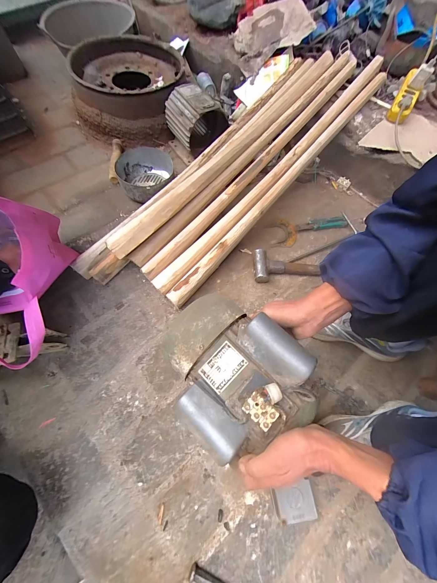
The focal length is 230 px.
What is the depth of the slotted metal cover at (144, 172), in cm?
73.1
